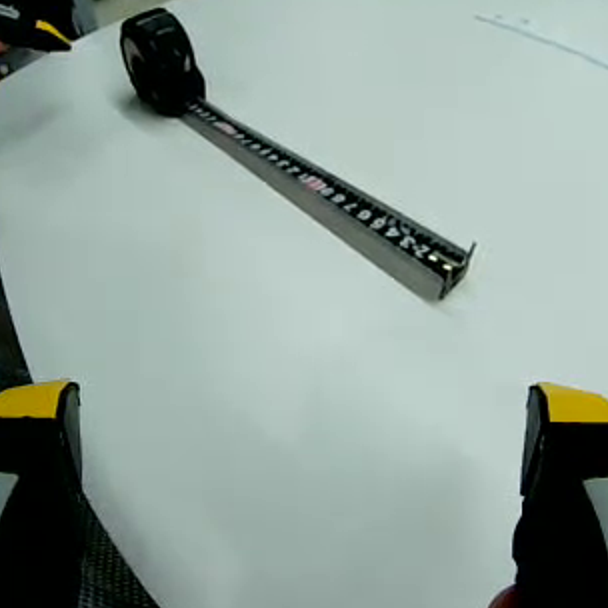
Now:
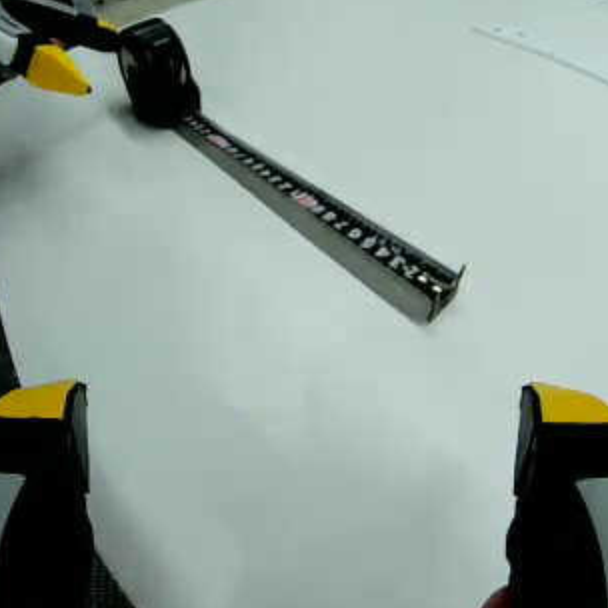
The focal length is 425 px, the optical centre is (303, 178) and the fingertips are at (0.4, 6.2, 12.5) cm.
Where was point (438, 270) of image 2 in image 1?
[448, 249]
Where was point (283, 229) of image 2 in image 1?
[292, 213]
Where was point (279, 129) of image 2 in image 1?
[284, 115]
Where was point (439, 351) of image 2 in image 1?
[449, 332]
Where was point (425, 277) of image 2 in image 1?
[435, 256]
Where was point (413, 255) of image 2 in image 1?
[423, 234]
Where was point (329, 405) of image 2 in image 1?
[332, 397]
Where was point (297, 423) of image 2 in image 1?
[299, 417]
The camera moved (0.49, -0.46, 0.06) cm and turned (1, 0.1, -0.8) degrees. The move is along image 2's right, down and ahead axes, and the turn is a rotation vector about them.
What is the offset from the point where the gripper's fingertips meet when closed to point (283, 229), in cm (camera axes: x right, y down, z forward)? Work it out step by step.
Same point in image 1: (292, 213)
Lens distortion: small
Without the rotation = (292, 213) rotated by (-1, -0.1, 0.8) degrees = (291, 220)
Shift in y = 220 − 229 = -9 px, too small to triangulate
Estimated depth ≈ 24.1 cm
Right of the camera = (x − centre x) × depth / focal length = (283 − 303) × 24.1 / 425 = -1.1 cm
Down from the camera = (y − centre y) × depth / focal length = (229 − 178) × 24.1 / 425 = 2.9 cm
Offset = (right, down, depth) − fingertips = (-1.1, 2.9, 24.1) − (0.4, 6.2, 12.5) = (-1.5, -3.3, 11.6) cm
Between the fingers? no
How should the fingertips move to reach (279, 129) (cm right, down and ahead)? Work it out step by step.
Same point in image 1: (284, 115)
Lens distortion: small
Without the rotation = (284, 115) rotated by (-1, -0.1, 0.8) degrees = (284, 122)
Shift in y = 122 − 129 = -7 px, too small to triangulate
Estimated depth ≈ 33.2 cm
Right of the camera = (x − centre x) × depth / focal length = (279 − 303) × 33.2 / 425 = -1.9 cm
Down from the camera = (y − centre y) × depth / focal length = (129 − 178) × 33.2 / 425 = -3.8 cm
Offset = (right, down, depth) − fingertips = (-1.9, -3.8, 33.2) − (0.4, 6.2, 12.5) = (-2.3, -10.0, 20.7) cm
Between the fingers? no
